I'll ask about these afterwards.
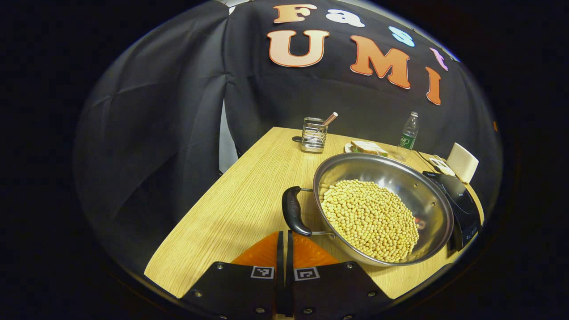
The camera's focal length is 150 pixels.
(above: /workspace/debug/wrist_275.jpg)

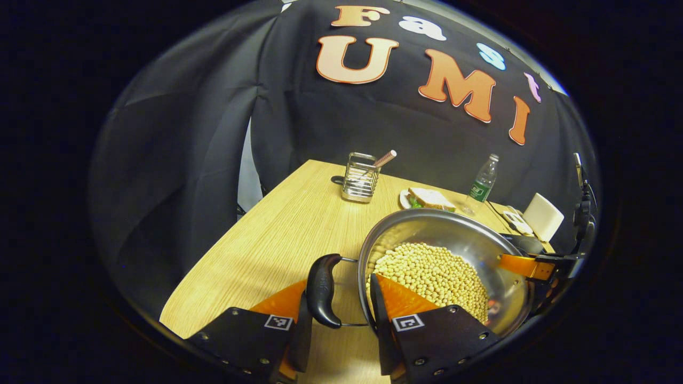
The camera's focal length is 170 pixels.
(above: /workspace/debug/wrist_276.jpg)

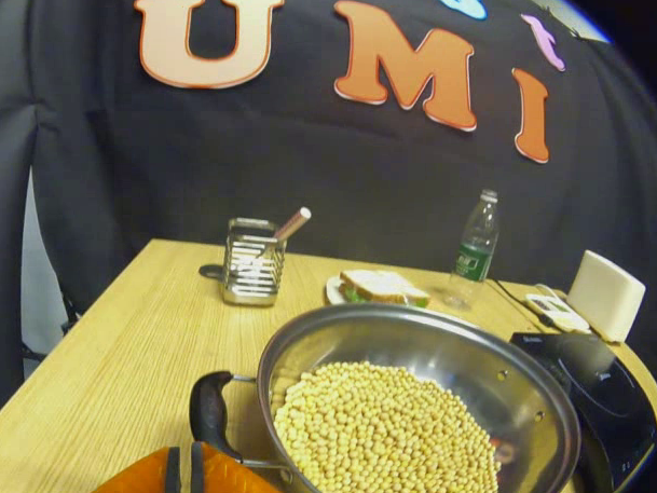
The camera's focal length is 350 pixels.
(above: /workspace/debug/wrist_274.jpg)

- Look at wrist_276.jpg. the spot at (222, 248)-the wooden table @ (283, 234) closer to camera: The spot at (222, 248)
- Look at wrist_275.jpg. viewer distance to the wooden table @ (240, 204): 212 mm
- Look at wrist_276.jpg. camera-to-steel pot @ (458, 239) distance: 212 mm
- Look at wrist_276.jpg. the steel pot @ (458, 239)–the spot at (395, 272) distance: 128 mm
